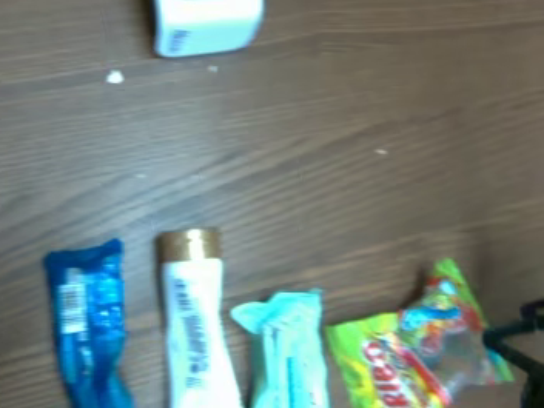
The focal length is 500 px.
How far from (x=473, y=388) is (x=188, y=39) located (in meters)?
0.443

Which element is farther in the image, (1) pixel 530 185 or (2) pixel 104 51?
(1) pixel 530 185

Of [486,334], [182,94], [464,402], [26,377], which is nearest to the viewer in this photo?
[26,377]

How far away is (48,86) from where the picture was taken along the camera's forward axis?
413 mm

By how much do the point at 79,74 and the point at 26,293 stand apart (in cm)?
18.8

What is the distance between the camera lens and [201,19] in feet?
1.343

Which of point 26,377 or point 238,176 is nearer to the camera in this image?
point 26,377

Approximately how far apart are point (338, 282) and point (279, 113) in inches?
6.76

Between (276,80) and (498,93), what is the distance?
27.3cm

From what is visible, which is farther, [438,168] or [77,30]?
[438,168]

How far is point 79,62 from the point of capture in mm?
425

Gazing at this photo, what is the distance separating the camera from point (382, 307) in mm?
494

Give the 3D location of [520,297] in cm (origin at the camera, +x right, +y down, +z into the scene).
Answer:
(27.1, 10.3, 55.4)

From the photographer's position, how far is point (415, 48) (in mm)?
553

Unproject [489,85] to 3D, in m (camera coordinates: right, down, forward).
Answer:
(0.247, -0.135, 0.582)

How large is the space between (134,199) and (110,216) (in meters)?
0.025

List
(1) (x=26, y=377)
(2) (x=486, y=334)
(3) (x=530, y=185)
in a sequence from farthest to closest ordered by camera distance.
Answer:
(3) (x=530, y=185), (2) (x=486, y=334), (1) (x=26, y=377)

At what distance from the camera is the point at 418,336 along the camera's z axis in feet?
1.511

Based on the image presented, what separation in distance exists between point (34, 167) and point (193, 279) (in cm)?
16.0

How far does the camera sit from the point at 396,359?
454mm

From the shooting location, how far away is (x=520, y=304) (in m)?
0.554

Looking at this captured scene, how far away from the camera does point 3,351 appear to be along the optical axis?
0.373 meters

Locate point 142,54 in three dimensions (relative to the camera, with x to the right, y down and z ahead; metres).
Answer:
(-0.116, -0.133, 0.445)
